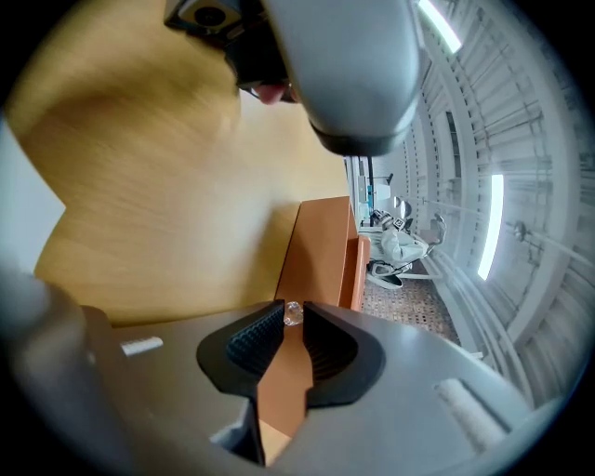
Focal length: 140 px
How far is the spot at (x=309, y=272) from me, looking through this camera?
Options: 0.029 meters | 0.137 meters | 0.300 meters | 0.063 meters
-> 0.137 meters
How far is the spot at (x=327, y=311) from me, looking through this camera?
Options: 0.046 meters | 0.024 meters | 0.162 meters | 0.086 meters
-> 0.086 meters
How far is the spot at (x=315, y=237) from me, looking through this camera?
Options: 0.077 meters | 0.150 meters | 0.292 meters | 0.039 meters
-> 0.150 meters
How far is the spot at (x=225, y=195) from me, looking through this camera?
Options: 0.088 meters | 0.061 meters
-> 0.088 meters
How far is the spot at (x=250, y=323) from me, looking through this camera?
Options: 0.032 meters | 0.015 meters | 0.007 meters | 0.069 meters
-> 0.069 meters
